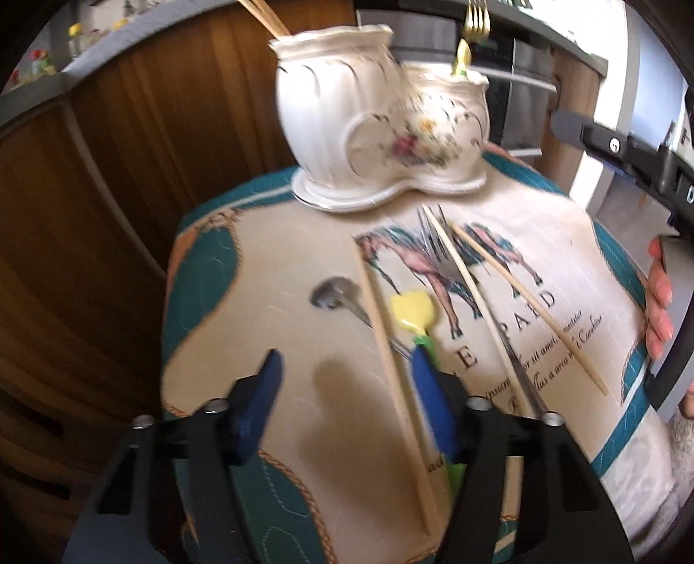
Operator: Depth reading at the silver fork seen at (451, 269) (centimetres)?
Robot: About 18 cm.
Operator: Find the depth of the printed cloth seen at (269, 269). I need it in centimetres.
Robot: About 19 cm.
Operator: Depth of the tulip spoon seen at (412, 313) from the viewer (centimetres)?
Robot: About 15 cm.
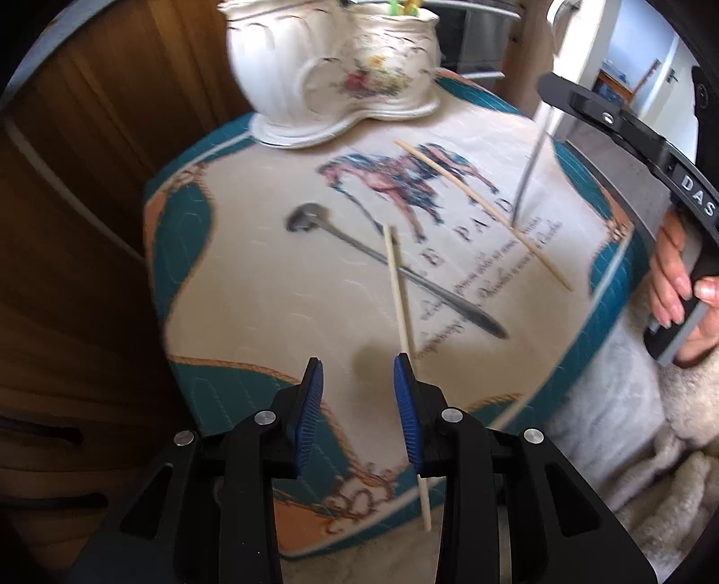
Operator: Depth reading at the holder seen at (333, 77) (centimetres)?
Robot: About 15 cm.
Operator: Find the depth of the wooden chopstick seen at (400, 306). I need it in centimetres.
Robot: About 17 cm.
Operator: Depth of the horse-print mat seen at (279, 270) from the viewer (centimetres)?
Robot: About 18 cm.
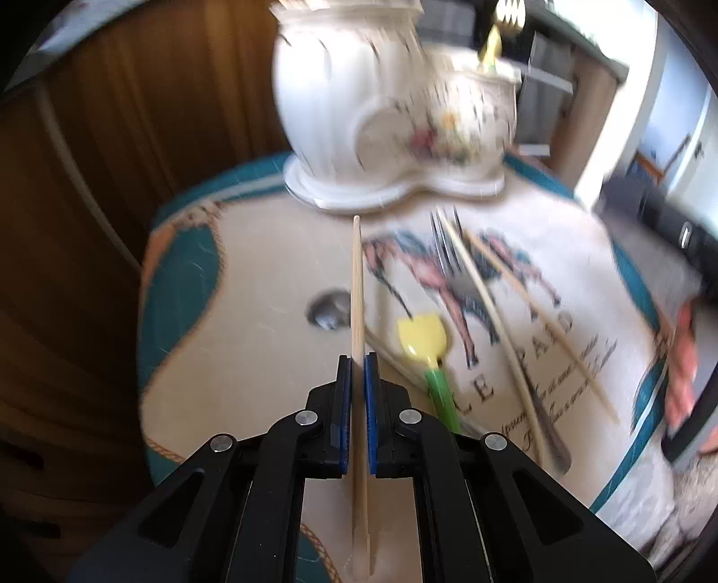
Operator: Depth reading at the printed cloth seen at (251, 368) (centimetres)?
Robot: About 14 cm.
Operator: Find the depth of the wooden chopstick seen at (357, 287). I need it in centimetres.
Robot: About 15 cm.
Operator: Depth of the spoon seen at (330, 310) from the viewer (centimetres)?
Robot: About 16 cm.
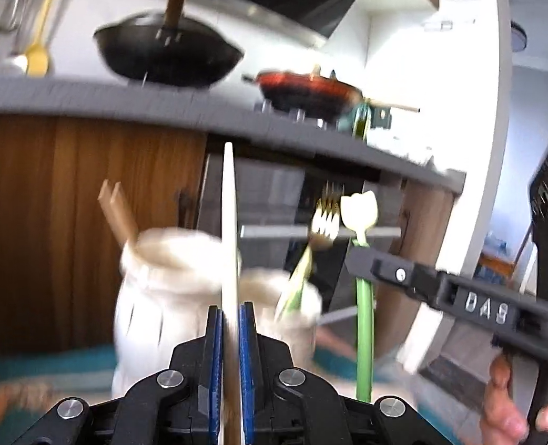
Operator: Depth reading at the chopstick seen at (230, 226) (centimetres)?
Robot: About 15 cm.
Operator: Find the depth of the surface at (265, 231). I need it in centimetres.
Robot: About 53 cm.
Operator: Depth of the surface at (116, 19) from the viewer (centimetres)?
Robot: About 75 cm.
